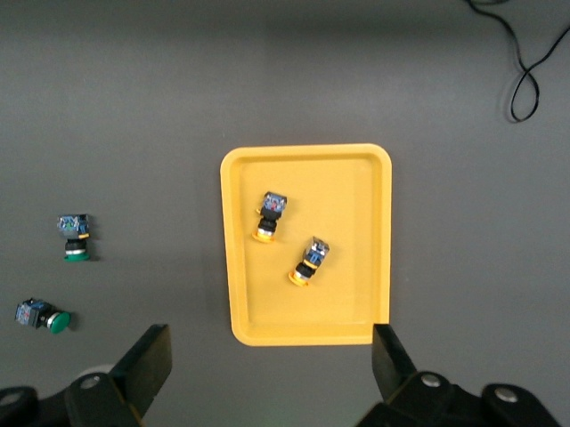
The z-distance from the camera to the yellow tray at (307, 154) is 0.535m.
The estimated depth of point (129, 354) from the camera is 0.122m.
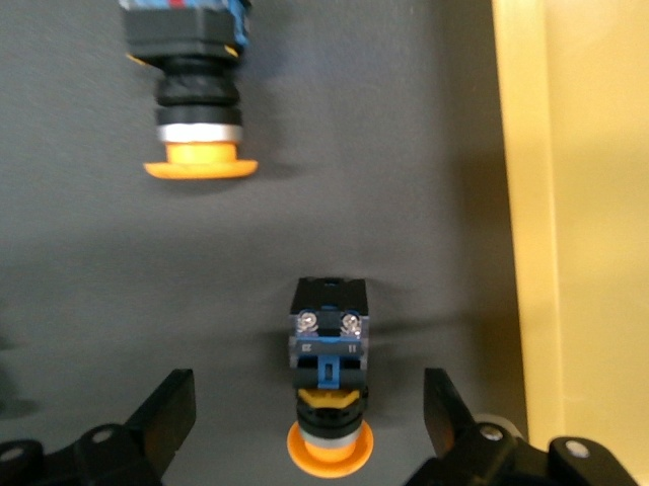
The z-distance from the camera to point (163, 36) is 0.125m.
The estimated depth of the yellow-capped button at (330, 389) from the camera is 0.151m.
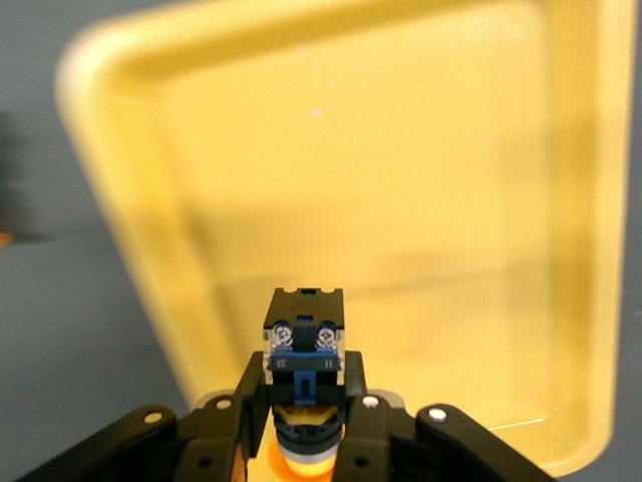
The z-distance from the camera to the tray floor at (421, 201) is 0.231m.
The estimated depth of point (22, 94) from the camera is 0.212m.
